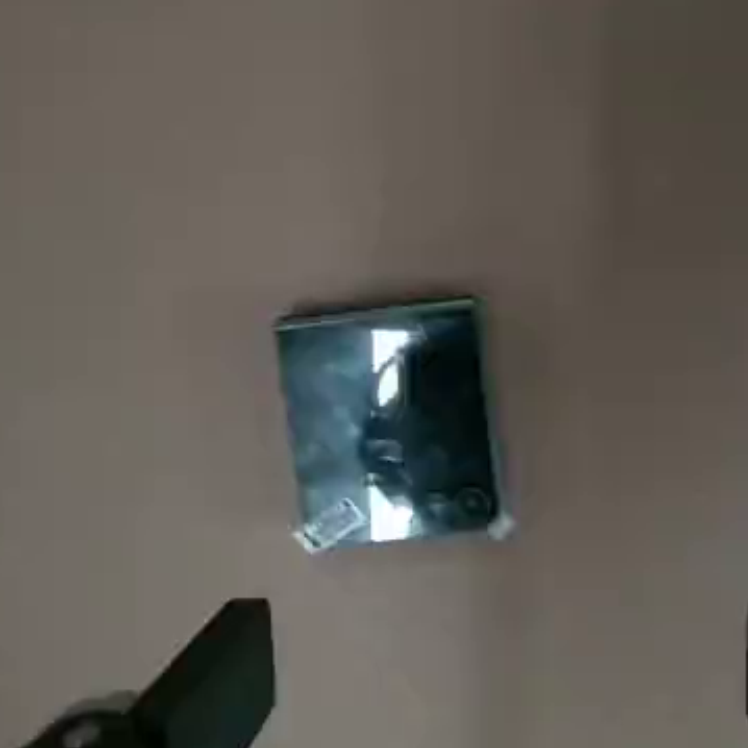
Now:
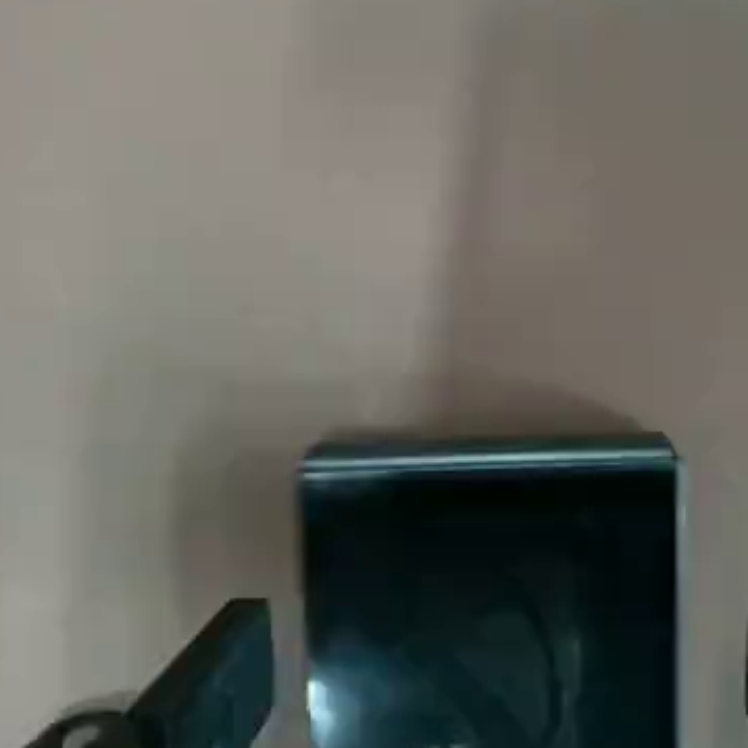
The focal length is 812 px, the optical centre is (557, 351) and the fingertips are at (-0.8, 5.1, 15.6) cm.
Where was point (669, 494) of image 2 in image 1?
[472, 323]
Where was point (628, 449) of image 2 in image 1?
[451, 300]
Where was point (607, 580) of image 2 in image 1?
[446, 374]
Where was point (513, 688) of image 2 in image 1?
[402, 439]
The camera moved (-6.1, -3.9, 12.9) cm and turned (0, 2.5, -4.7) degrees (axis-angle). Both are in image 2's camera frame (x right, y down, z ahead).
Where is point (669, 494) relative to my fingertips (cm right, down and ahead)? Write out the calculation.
Same point in image 1: (472, 323)
Lens distortion: small
With the camera's turn undone = (472, 323) rotated by (0, -2.5, 4.7) degrees = (439, 314)
Shift in x = 439 - 669 = -230 px
Pixels from centre = 439 - 557 = -118 px
Depth = (focal length * move right - pixels from centre * move ahead) / shift = (812 * (-6.1) - (-118) * 12.9) / (-230) = (-4953.2 - (-1522.2)) / (-230) = -3431 / (-230) = 14.9 cm
Right of the camera = (x - centre x) * depth / focal length = (669 - 557) * 14.9 / 812 = 2.1 cm
Down from the camera = (y - centre y) * depth / focal length = (494 - 351) * 14.9 / 812 = 2.6 cm
From the fingertips = (right, down, depth) - fingertips = (2.1, 2.6, 14.9) - (-0.8, 5.1, 15.6) = (2.9, -2.5, -0.7) cm
Would the fingertips close on that exact spot? no
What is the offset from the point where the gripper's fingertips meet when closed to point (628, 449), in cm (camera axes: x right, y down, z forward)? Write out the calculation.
Same point in image 1: (451, 300)
Lens distortion: small
With the camera's turn undone = (451, 300) rotated by (0, -2.5, 4.7) degrees = (419, 290)
Shift in x = 419 - 628 = -209 px
Pixels from centre = 419 - 557 = -138 px
Depth = (focal length * move right - pixels from centre * move ahead) / shift = (812 * (-6.1) - (-138) * 12.9) / (-209) = (-4953.2 - (-1780.2)) / (-209) = -3173 / (-209) = 15.2 cm
Right of the camera = (x - centre x) * depth / focal length = (628 - 557) * 15.2 / 812 = 1.3 cm
Down from the camera = (y - centre y) * depth / focal length = (449 - 351) * 15.2 / 812 = 1.8 cm
From the fingertips = (right, down, depth) - fingertips = (1.3, 1.8, 15.2) - (-0.8, 5.1, 15.6) = (2.1, -3.3, -0.4) cm
Would the fingertips close on that exact spot? no
